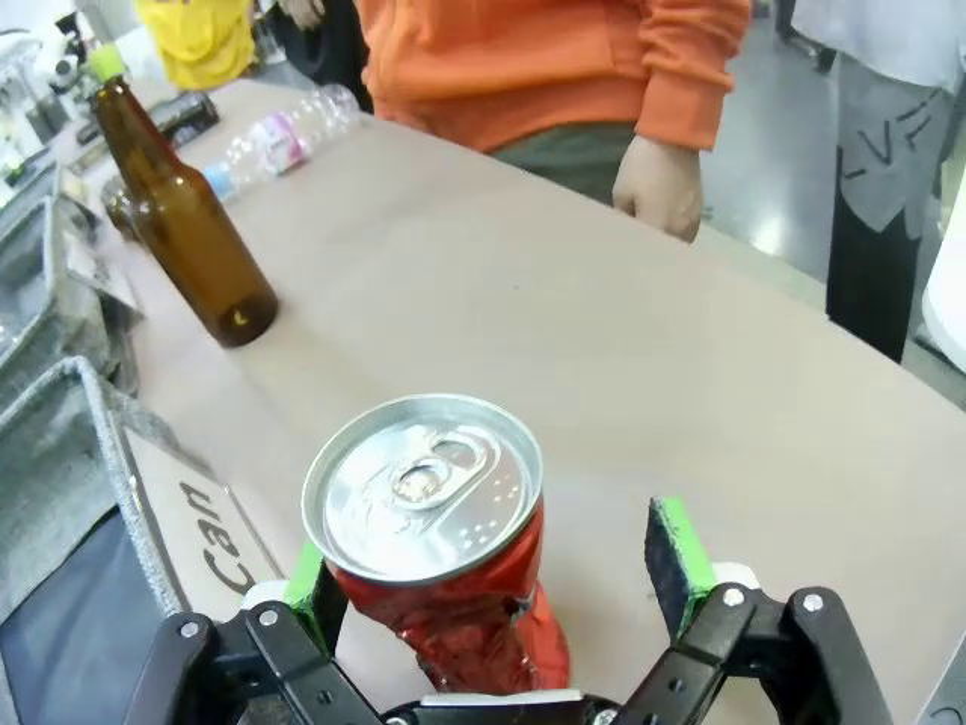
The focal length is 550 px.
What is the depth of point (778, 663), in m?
0.090
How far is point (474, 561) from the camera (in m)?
0.098
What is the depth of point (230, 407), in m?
0.313
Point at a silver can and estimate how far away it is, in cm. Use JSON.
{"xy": [427, 484], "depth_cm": 11.2}
